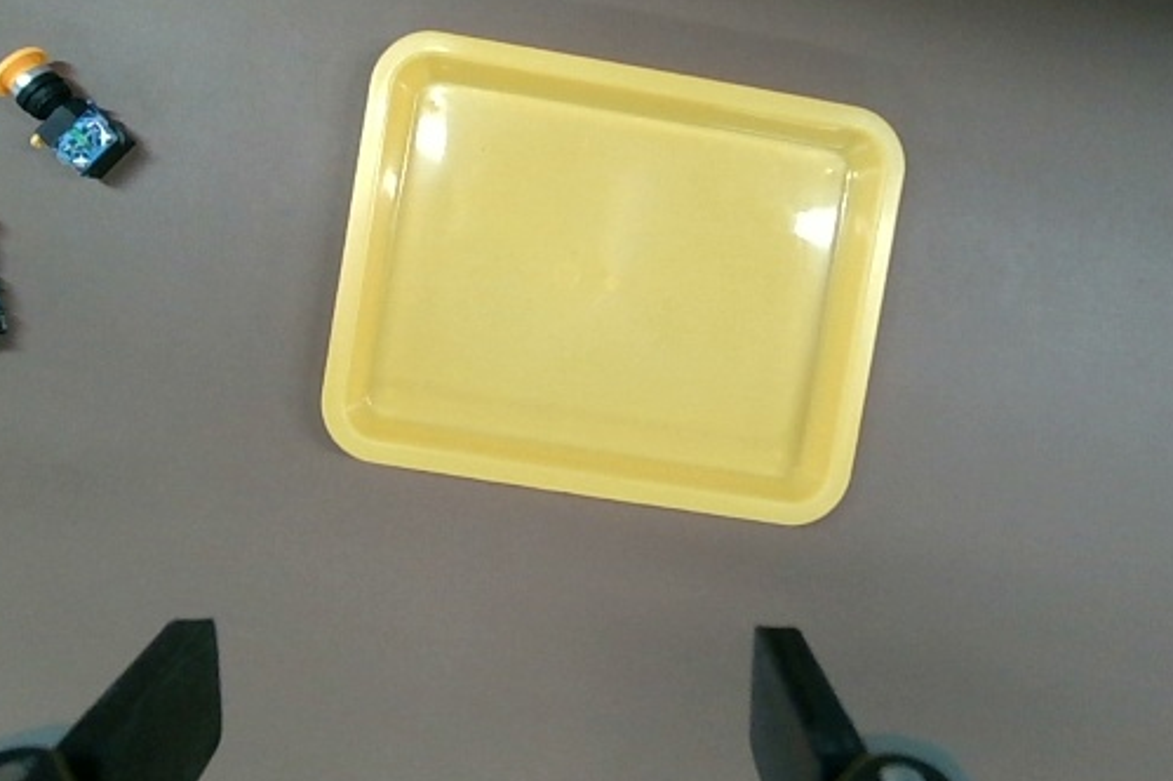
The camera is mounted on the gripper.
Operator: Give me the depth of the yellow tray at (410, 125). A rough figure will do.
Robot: 57 cm
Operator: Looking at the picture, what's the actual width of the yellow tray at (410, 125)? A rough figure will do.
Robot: 34 cm
